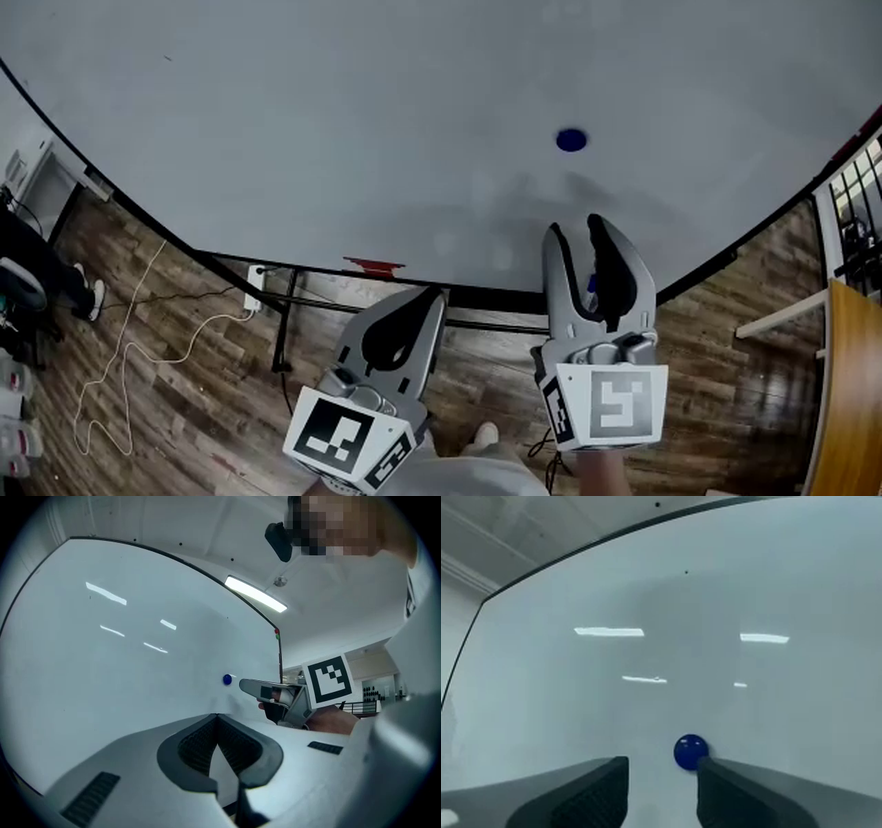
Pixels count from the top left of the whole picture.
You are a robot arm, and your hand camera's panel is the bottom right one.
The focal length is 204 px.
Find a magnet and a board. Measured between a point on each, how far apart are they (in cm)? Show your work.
Magnet: pixel (691, 751), depth ≈ 15.6 cm
Board: pixel (767, 675), depth ≈ 16.2 cm
Offset in the image plane ≈ 9.0 cm
Depth offset = 16.2 − 15.6 = 0.6 cm
Total distance = √(offset in the image plane² + depth offset²) = √(9.0² + 0.6²) = 9.0 cm
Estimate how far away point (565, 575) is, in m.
0.37
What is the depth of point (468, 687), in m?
0.39
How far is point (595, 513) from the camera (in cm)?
220.3
